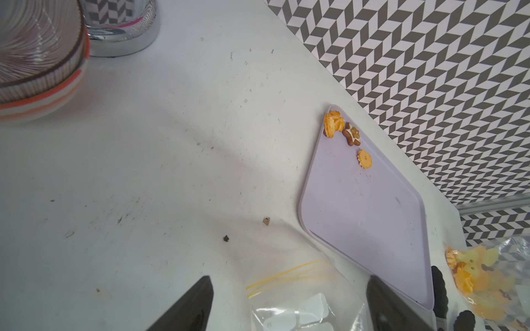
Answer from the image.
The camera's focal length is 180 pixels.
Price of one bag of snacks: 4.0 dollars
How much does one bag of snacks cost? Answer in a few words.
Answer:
4.0 dollars
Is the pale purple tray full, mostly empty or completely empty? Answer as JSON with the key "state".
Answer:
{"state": "mostly empty"}
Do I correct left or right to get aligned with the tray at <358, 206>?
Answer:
Looks like right.
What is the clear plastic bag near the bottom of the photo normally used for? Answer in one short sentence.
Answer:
It is normally used to hold and store small items such as food.
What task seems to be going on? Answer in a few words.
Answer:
Moving snack pieces between bags and a tray
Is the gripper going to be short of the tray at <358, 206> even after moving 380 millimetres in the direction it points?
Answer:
no
